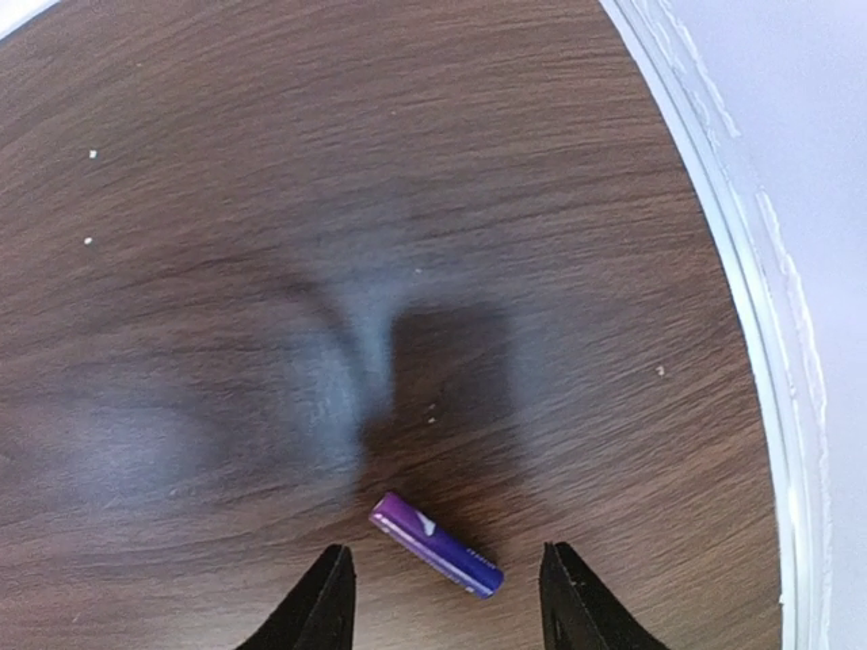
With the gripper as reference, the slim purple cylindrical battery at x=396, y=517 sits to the left.
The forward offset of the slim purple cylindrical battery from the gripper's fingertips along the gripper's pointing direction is 2.5 centimetres.
